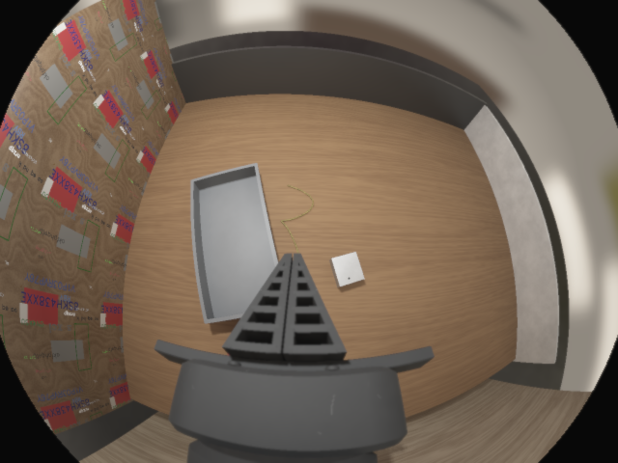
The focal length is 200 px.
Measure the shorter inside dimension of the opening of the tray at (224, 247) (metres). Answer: 0.153 m.
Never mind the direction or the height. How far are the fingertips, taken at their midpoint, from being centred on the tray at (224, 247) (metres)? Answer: 0.162 m.
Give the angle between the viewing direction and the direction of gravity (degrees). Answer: 20°.
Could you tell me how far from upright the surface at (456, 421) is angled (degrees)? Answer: 0°.
